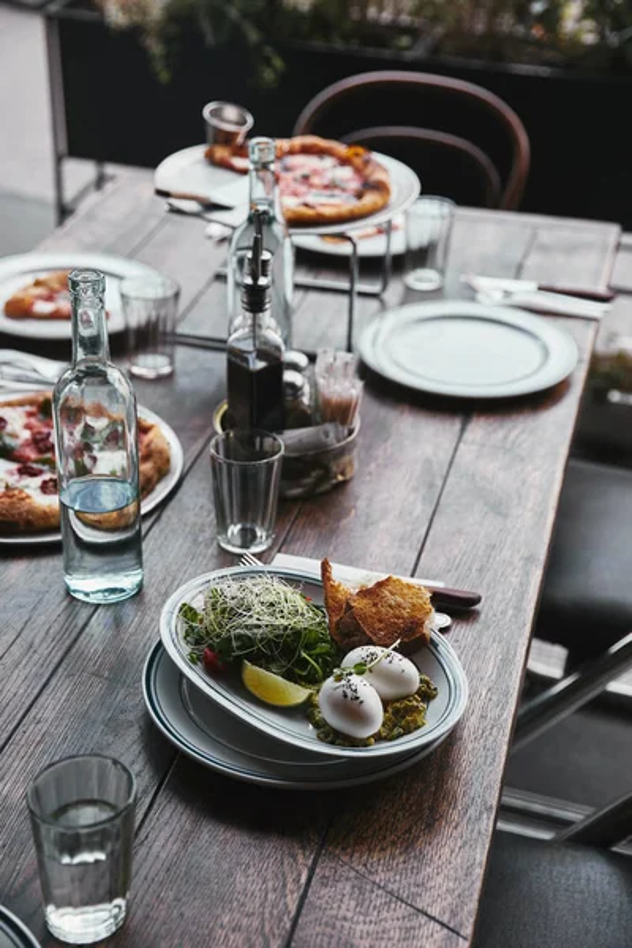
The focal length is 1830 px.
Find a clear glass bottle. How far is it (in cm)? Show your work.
Position in the image: (97, 457)
Edges: (87, 270), (106, 599)
Size in pixels = sqrt((106 - 87)^2 + (599 - 270)^2) = 330 px
True size: about 29.5 cm
Distance from the camera = focal length * true size / size in pixels = 1830 * 29.5 / 330 = 163.6 cm
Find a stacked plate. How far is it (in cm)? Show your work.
Position in the image: (274, 729)
Edges: (144, 684), (444, 738)
Size in pixels = sqrt((444 - 144)^2 + (738 - 684)^2) = 305 px
True size: about 25.0 cm
Distance from the camera = focal length * true size / size in pixels = 1830 * 25.0 / 305 = 150.0 cm
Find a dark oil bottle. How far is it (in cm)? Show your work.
Position in the image: (255, 354)
Edges: (255, 427), (256, 236)
Size in pixels = sqrt((256 - 255)^2 + (427 - 236)^2) = 191 px
True size: about 19.2 cm
Distance from the camera = focal length * true size / size in pixels = 1830 * 19.2 / 191 = 184.0 cm
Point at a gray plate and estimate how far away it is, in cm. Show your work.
Position in the image: (296, 718)
Edges: (160, 632), (457, 721)
Size in pixels = sqrt((457 - 160)^2 + (721 - 632)^2) = 310 px
True size: about 25.7 cm
Distance from the camera = focal length * true size / size in pixels = 1830 * 25.7 / 310 = 151.7 cm
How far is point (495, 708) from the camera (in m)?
1.569
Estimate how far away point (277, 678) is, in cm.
152.0
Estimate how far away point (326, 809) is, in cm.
146.4
